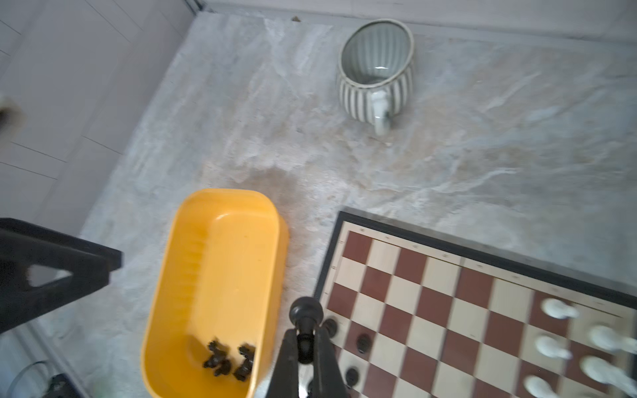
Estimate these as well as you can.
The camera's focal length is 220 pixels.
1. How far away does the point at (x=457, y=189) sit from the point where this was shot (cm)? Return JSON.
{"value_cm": 27}
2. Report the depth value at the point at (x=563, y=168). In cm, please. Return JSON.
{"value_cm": 25}
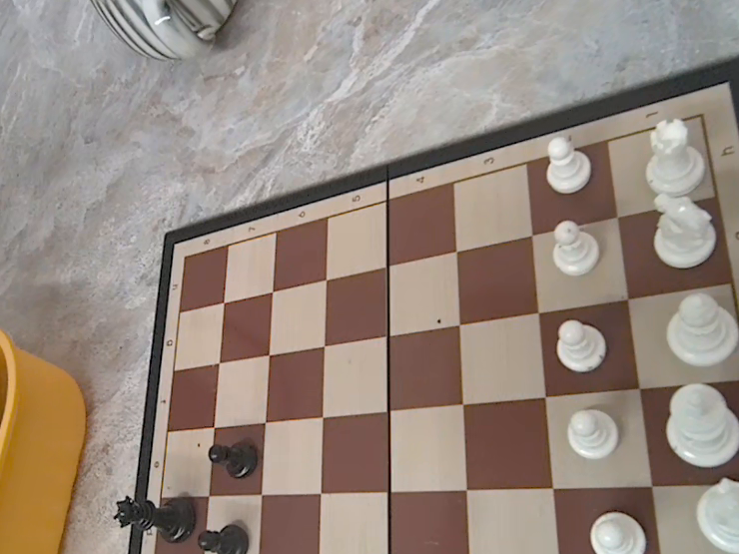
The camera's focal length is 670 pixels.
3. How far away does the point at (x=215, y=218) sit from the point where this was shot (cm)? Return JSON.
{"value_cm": 38}
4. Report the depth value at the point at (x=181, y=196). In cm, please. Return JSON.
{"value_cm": 42}
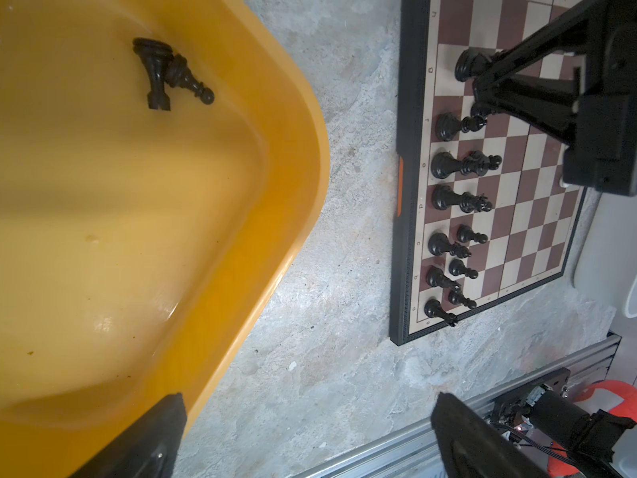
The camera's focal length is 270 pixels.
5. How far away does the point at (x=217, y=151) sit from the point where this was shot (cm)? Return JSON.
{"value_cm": 17}
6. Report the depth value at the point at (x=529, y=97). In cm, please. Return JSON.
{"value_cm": 17}
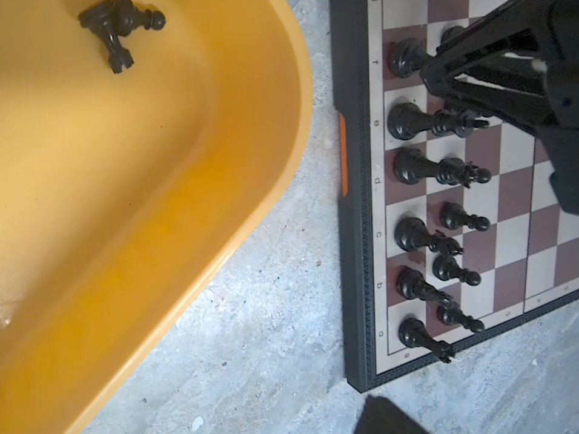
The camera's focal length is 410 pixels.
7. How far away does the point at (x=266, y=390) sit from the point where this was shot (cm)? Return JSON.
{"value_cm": 27}
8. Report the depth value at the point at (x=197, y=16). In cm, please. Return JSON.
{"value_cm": 18}
